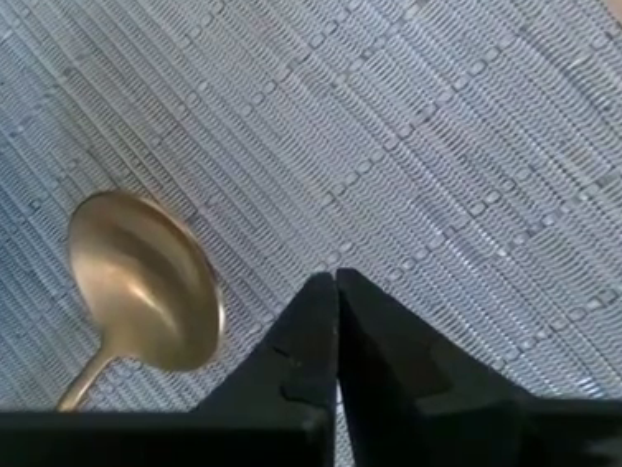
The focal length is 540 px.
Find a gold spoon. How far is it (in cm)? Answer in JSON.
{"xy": [142, 273], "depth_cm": 13.9}
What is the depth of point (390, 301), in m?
0.087
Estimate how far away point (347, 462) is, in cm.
13.3
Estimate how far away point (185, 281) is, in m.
0.138
